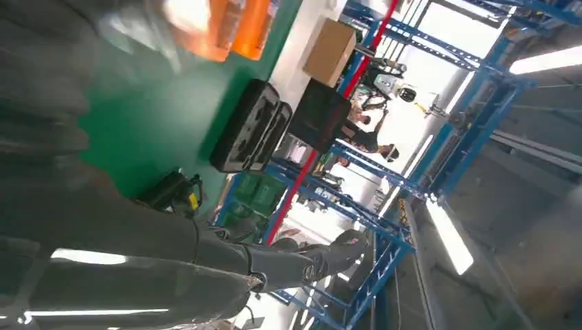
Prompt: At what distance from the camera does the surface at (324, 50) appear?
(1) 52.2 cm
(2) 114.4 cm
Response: 2

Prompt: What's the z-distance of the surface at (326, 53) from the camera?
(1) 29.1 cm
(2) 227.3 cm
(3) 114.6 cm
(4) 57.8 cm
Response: 3

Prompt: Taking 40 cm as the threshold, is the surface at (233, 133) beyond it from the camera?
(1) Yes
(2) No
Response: 1

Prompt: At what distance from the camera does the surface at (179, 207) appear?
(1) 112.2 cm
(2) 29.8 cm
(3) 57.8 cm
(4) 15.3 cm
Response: 3

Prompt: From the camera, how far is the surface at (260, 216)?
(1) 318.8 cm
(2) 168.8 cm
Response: 1

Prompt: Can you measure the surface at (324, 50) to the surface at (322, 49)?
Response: 1.1 cm

